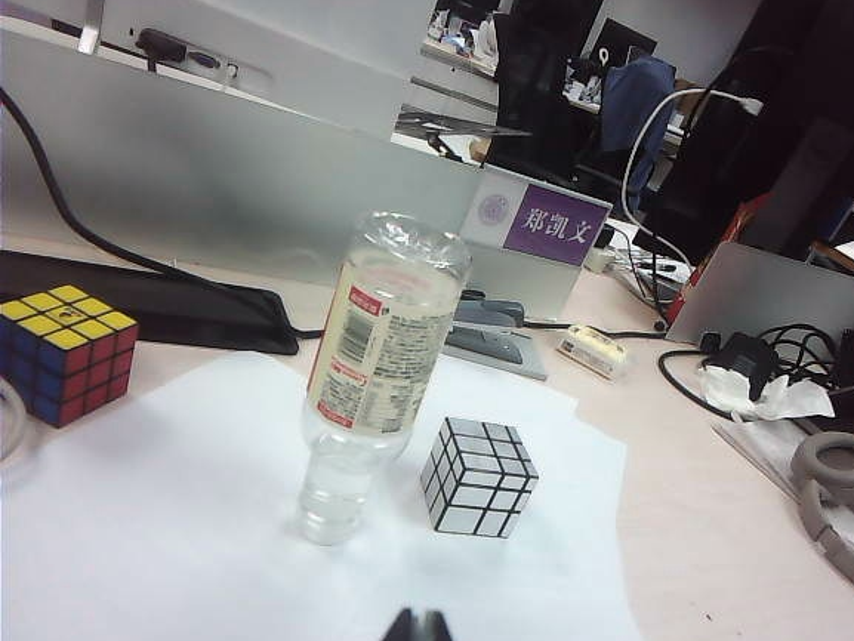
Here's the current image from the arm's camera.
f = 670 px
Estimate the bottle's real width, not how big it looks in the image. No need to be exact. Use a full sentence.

The width across the bottle works out to 61 millimetres.

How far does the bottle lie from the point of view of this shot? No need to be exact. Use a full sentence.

Along the camera's viewing axis, the bottle is 339 millimetres out.

